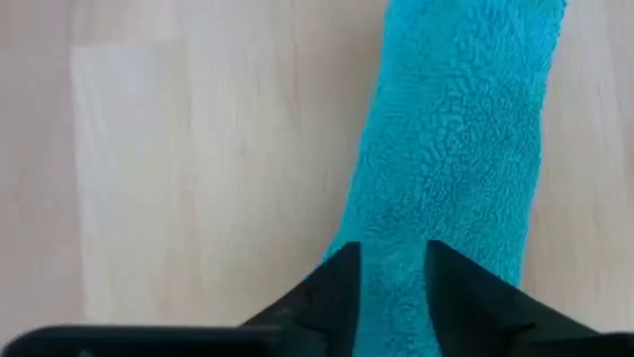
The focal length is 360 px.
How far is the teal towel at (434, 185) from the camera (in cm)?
13.1
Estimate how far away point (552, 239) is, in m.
0.161
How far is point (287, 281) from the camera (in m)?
0.155
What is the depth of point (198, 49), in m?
0.161
